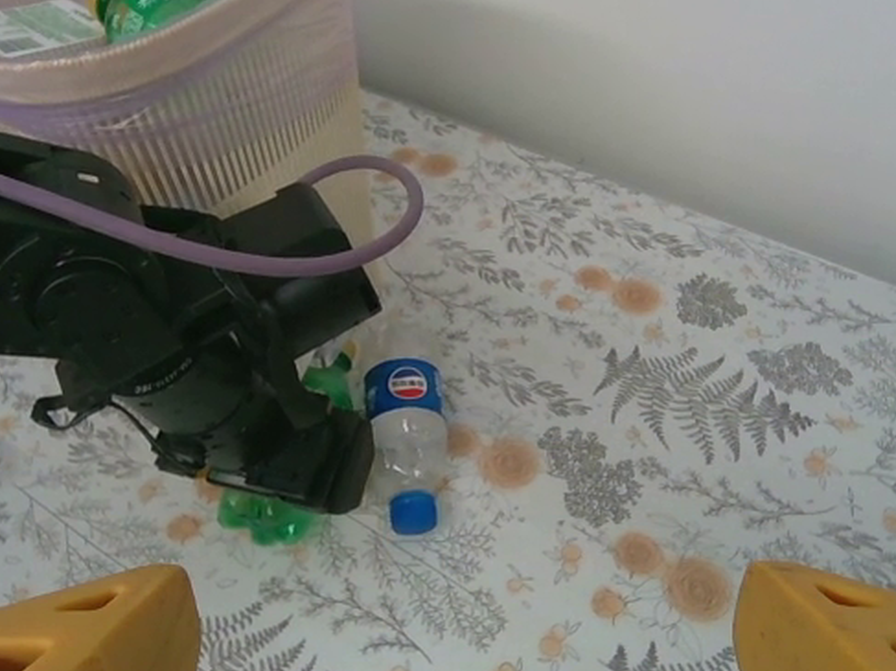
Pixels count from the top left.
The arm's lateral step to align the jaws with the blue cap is 3.2 cm to the left.
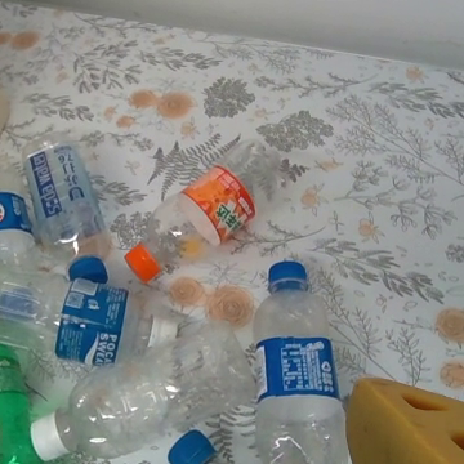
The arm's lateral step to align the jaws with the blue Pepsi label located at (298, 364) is 8.6 cm to the right.
